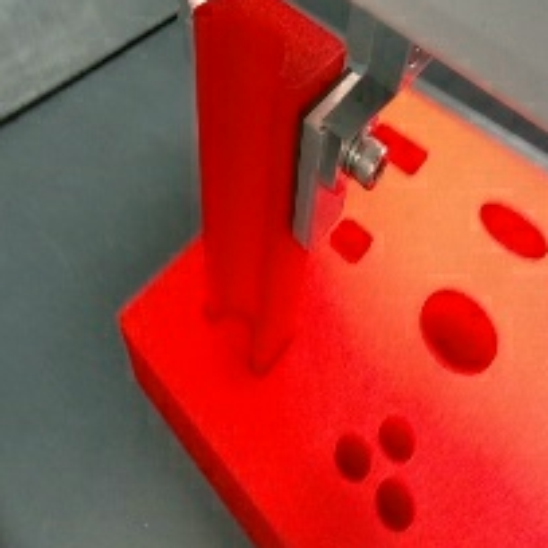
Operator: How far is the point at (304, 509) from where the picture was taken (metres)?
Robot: 0.162 metres
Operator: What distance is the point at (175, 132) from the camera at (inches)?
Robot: 13.1 inches
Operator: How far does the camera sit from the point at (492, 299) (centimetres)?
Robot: 21.5 centimetres
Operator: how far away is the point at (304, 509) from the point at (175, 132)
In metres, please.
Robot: 0.246 metres
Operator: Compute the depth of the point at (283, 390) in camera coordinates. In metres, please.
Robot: 0.183 metres
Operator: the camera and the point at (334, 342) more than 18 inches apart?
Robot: No
